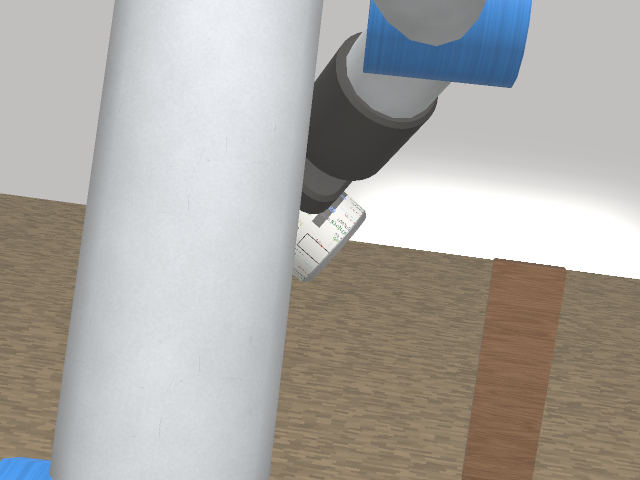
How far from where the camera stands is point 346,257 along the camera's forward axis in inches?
178.22

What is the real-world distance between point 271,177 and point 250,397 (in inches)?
2.35

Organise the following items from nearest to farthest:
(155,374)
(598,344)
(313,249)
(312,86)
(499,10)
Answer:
1. (155,374)
2. (312,86)
3. (499,10)
4. (313,249)
5. (598,344)

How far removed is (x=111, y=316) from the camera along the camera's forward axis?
10.73 inches

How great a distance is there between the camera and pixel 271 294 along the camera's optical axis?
0.28 meters

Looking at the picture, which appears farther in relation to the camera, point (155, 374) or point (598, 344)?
point (598, 344)

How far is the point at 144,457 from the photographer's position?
0.867ft

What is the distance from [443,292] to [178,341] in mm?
3942

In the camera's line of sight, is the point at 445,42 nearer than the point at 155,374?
No

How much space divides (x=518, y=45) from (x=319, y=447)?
7.415ft

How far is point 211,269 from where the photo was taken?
0.893 feet

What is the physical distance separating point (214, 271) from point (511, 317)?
227.5 cm

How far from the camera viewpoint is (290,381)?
3.13 meters

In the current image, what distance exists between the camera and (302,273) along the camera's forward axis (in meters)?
0.79

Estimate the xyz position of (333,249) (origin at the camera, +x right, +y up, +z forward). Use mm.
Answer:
(10, -7, 770)

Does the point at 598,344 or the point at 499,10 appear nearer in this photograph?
the point at 499,10

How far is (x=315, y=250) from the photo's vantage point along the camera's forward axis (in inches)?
30.37

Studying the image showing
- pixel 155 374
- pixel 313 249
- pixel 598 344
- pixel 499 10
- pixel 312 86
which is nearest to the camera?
pixel 155 374

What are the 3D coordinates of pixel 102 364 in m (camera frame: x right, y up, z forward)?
(-0.057, -0.032, 0.271)

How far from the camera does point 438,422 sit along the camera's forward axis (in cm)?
295.4

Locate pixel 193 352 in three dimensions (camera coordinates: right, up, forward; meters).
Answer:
(-0.033, -0.029, 0.269)

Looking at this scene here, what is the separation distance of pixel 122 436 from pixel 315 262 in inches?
20.17

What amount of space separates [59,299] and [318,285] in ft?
3.33
